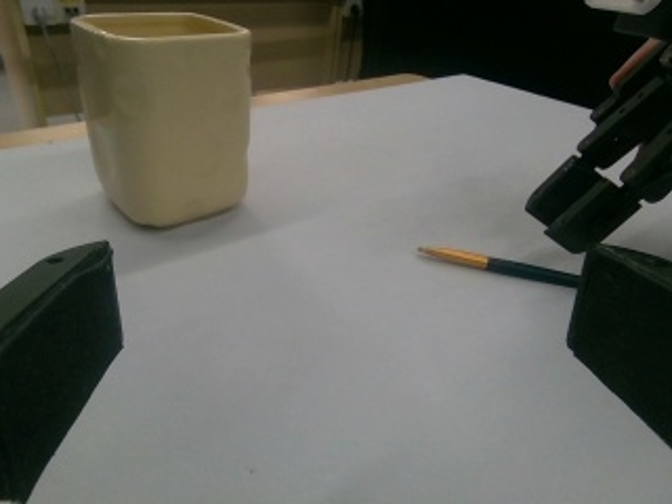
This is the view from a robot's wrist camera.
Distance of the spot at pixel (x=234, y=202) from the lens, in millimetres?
approximately 300 millimetres
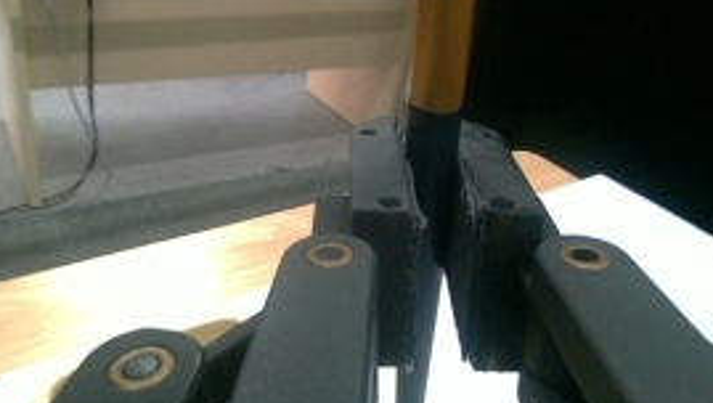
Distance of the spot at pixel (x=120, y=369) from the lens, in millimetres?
approximately 60 millimetres
